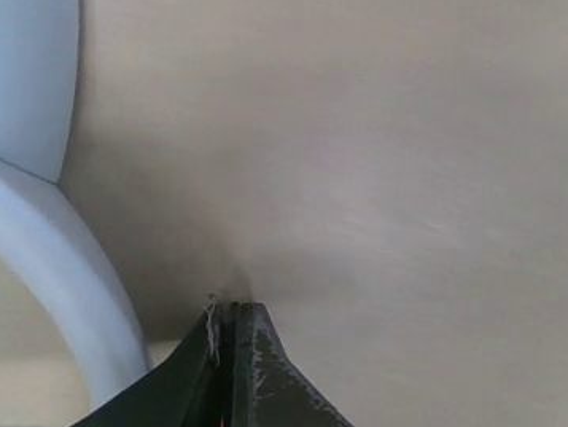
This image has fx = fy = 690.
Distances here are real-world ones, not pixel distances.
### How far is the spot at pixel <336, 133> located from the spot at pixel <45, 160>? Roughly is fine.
Roughly 0.06 meters in a straight line.

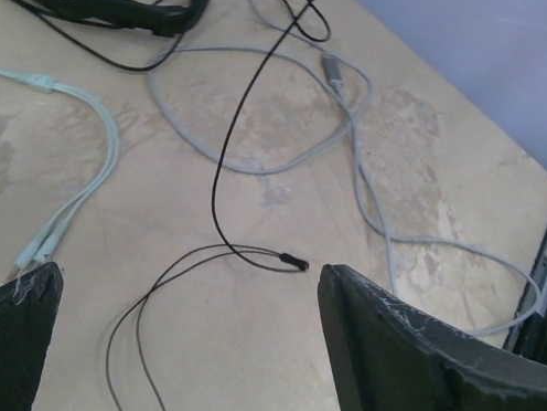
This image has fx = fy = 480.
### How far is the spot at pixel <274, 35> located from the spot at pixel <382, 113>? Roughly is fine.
Roughly 0.15 meters in a straight line.

